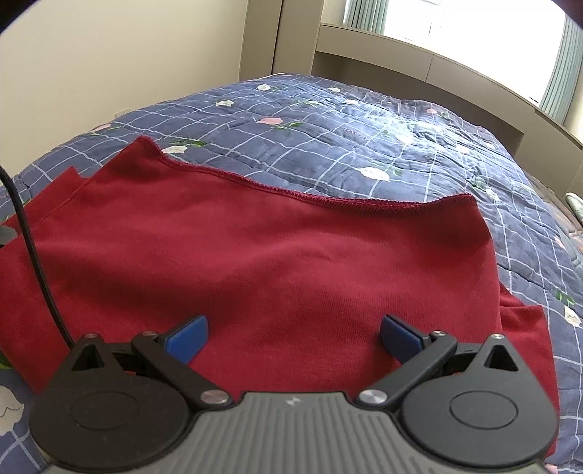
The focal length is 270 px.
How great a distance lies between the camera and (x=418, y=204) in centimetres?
23.9

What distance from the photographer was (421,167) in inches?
16.22

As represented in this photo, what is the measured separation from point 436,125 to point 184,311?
2.911 ft

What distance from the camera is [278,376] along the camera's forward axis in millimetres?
143

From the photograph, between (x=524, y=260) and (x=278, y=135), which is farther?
(x=278, y=135)

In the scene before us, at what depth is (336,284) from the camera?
18.6cm

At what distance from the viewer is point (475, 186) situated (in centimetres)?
41.4

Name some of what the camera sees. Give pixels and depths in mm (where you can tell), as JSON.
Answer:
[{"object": "black cable", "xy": [33, 248]}, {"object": "quilt", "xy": [364, 120], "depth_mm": 597}, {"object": "window ledge", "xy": [437, 69]}]

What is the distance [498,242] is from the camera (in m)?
0.288

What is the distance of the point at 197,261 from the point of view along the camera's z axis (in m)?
0.185

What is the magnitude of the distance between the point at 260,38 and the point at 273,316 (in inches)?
76.65

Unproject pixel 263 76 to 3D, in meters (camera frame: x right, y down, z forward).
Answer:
(-0.232, -1.235, 1.571)

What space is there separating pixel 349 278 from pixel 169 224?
0.152m

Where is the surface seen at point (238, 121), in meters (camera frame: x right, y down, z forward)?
(-0.107, -0.241, 0.440)

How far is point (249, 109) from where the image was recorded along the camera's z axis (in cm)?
51.6

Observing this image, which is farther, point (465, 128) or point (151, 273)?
point (465, 128)

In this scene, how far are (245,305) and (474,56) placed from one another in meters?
2.400

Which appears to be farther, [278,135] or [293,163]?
[278,135]
